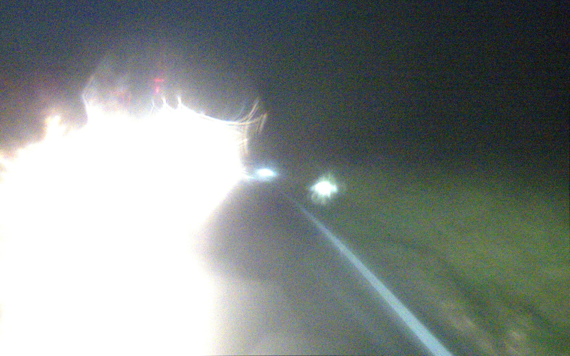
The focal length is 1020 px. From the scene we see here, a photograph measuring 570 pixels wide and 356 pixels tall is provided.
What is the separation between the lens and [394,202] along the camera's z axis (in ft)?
92.4

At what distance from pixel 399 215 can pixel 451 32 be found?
1207 centimetres

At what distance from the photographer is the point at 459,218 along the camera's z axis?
65.3 ft

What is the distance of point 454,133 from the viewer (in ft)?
104

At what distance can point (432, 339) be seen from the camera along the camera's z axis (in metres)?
8.73

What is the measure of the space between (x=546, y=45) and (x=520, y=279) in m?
7.51

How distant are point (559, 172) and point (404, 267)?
11.4 ft

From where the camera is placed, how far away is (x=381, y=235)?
20498 millimetres

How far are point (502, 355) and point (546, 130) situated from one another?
15.7 m

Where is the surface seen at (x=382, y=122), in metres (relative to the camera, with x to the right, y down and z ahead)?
(4.90, -2.56, 50.10)

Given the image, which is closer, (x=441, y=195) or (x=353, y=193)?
(x=441, y=195)

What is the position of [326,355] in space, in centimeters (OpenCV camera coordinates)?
(34, 142, 801)

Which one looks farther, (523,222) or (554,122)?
(554,122)

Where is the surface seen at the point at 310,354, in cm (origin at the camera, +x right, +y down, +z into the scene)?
(21, 141, 798)

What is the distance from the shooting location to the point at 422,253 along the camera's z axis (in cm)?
1562

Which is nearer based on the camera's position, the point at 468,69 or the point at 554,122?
the point at 554,122

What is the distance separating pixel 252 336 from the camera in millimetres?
8662

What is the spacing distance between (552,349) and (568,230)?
612 cm

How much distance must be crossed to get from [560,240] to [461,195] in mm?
8756

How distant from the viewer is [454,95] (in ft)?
106

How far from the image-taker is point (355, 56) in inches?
2126

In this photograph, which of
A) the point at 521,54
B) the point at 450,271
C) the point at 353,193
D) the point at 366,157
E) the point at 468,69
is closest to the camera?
the point at 450,271

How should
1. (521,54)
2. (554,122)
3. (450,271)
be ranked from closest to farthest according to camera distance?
(450,271) < (521,54) < (554,122)
